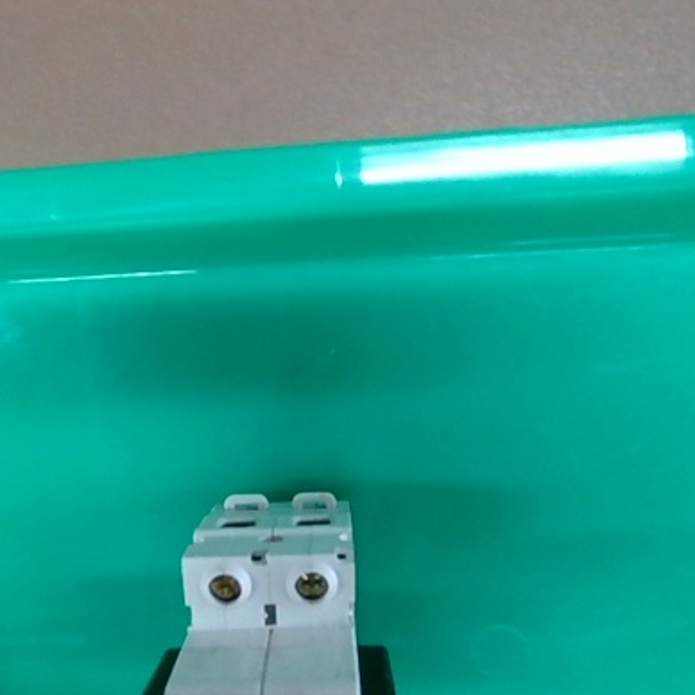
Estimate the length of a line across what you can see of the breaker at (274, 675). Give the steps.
True size ≈ 3.5 cm
Edge pixels: (171, 675), (360, 675)
Size in pixels = 360 − 171 = 189 px
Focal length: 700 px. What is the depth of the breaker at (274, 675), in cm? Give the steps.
Depth = focal length × true size / size in pixels = 700 × 3.5 / 189 = 13.0 cm
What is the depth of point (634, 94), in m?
0.156
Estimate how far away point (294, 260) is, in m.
0.174
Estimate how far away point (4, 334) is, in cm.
19.0
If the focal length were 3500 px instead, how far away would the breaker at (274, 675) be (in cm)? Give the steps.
Depth = focal length × true size / size in pixels = 3500 × 3.5 / 189 = 64.8 cm
